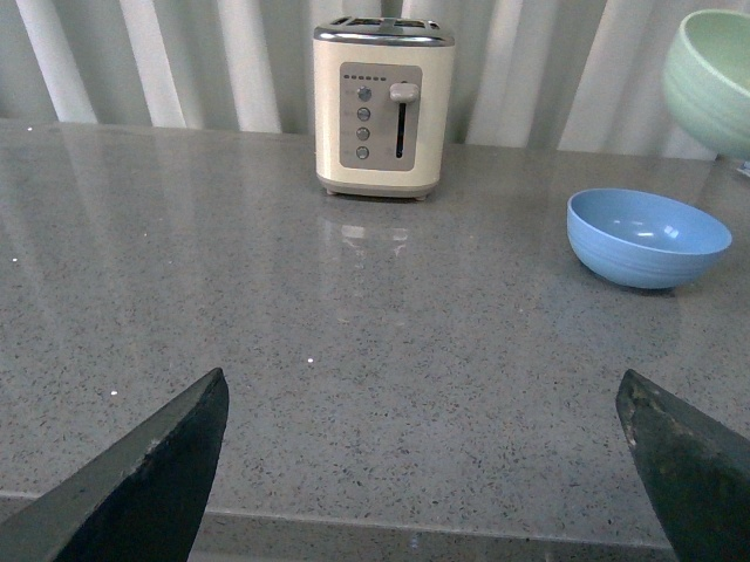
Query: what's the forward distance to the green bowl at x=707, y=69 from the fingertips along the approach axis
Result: 237 millimetres.
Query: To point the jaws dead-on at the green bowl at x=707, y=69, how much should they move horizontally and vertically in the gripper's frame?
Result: Right by 197 millimetres, then up by 43 millimetres.
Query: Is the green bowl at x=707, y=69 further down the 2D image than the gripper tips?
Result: No.
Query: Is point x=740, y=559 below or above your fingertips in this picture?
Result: Below.
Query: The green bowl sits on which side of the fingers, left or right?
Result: Right.
